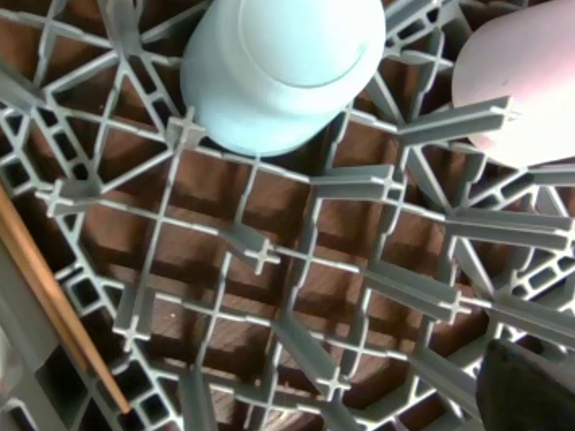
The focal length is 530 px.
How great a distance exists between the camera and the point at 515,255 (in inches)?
11.98

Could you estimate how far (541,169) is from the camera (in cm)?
29.4

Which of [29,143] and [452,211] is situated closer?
[29,143]

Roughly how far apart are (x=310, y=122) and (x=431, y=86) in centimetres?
12.4

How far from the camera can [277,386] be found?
28.9 centimetres

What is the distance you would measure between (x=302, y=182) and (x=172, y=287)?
88mm

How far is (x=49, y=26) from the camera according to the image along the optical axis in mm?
231

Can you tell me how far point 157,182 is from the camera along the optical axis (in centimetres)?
26.4

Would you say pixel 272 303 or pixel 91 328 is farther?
pixel 272 303

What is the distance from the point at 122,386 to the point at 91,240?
7.7 centimetres

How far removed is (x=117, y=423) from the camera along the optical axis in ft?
0.838

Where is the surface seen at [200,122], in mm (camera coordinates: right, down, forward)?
(-41, -43, 240)

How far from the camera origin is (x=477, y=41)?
0.866 ft

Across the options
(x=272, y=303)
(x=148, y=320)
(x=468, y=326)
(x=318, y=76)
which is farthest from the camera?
(x=468, y=326)

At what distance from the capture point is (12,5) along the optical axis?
0.791 feet

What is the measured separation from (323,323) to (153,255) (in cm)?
10.0

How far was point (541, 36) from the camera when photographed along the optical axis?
0.225 m

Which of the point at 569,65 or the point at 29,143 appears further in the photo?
the point at 29,143

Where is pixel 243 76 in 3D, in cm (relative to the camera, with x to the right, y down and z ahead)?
(-1.5, -4.5, 17.0)

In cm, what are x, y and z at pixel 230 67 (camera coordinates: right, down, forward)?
(-1.9, -4.9, 17.0)

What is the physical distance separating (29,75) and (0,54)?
0.018m

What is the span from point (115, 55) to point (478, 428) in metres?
0.269

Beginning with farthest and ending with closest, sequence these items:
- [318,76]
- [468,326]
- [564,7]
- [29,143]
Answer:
[468,326] → [29,143] → [564,7] → [318,76]
